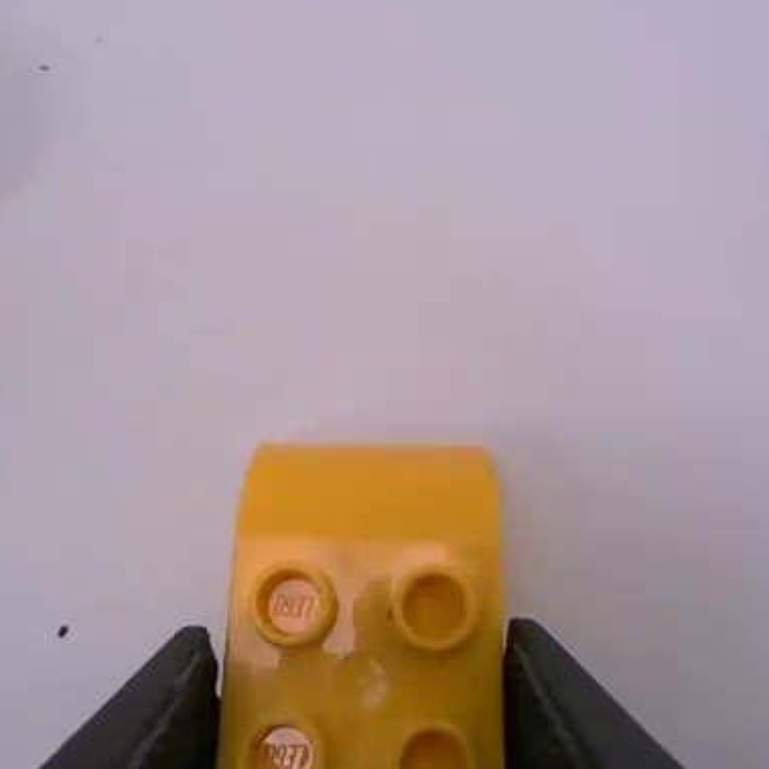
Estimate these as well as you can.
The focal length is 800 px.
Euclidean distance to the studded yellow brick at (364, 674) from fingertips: 0.9 centimetres
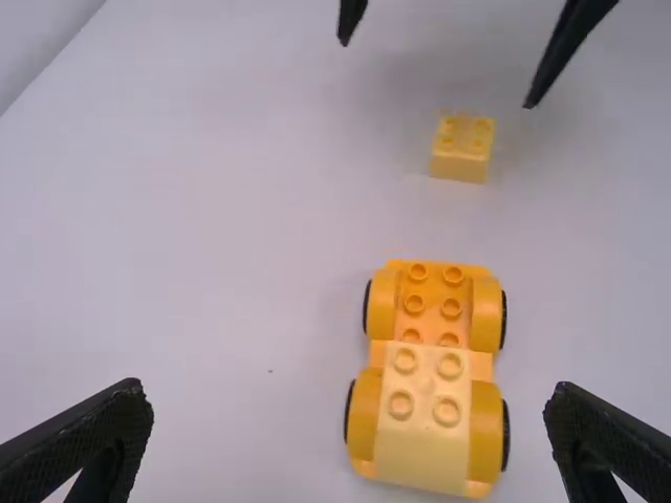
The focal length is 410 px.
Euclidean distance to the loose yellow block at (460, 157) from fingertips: 17.3 centimetres
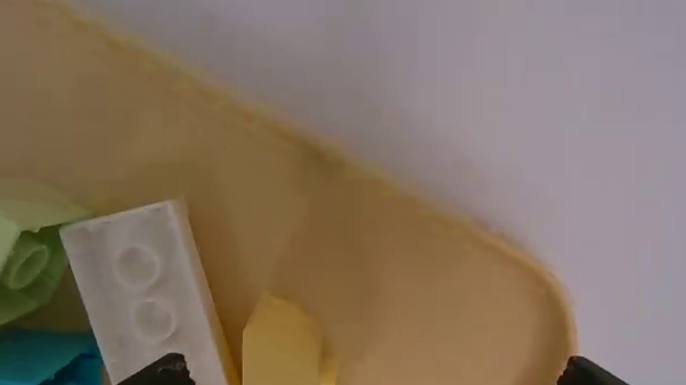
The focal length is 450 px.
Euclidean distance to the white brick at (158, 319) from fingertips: 6.9 centimetres
